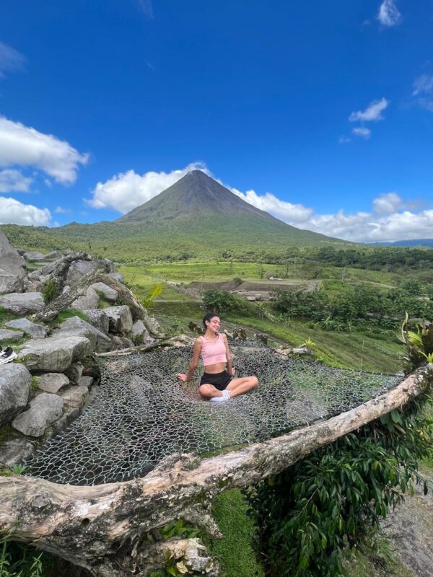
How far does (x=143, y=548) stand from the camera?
8.59ft

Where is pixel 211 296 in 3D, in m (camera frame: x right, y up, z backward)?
(-0.45, -0.79, -30.33)

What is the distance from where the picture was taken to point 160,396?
4426 millimetres

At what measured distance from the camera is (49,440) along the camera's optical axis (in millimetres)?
3357

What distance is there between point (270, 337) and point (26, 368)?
2191cm

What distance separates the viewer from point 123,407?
13.3ft

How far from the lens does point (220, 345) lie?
493 cm

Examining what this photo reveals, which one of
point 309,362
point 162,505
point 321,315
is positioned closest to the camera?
point 162,505

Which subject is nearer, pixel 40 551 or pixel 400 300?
pixel 40 551

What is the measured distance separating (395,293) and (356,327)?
11.6 meters

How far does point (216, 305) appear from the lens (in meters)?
29.2

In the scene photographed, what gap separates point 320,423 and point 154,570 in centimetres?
203

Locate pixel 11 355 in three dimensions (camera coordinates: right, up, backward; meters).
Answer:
(-2.46, -0.81, -3.80)

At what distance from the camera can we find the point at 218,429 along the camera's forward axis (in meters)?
3.49

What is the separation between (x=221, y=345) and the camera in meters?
4.94

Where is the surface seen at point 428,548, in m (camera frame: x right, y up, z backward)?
(4.25, -5.22, -6.38)

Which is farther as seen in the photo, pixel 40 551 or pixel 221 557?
pixel 221 557

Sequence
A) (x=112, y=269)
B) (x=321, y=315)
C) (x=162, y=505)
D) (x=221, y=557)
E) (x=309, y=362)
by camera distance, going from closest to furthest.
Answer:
(x=162, y=505) < (x=221, y=557) < (x=309, y=362) < (x=112, y=269) < (x=321, y=315)

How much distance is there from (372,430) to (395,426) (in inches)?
12.1

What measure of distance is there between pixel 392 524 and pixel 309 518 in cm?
513

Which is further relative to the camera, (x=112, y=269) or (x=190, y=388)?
(x=112, y=269)

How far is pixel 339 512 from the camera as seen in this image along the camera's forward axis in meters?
3.33

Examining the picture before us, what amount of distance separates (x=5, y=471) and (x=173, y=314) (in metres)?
24.5
